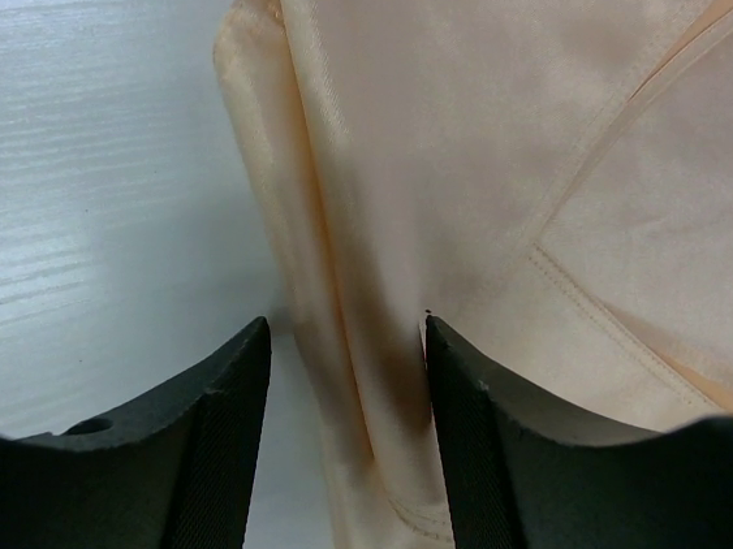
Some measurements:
Prompt: Could you tell me how far apart the napkin seen at (458, 119) and the spot at (202, 328) really are?
A) 21.0 centimetres B) 45.5 centimetres C) 9.7 centimetres
Response: C

Prompt: Which of these is closer to the viewer: the spot at (526, 198) or the spot at (202, 328)?
A) the spot at (526, 198) B) the spot at (202, 328)
Response: B

Prompt: Not the pixel distance, the real one: how far is the spot at (249, 263) from the spot at (279, 372)?
A) 10.0 centimetres B) 6.0 centimetres C) 3.6 centimetres
Response: C

Prompt: Range to the napkin seen at (458, 119)?
A) 7.2 centimetres B) 3.5 centimetres C) 15.2 centimetres
Response: C

Prompt: Estimate depth: the spot at (279, 372).
A) 8.3 centimetres B) 4.4 centimetres C) 2.3 centimetres D) 15.7 centimetres
Response: D

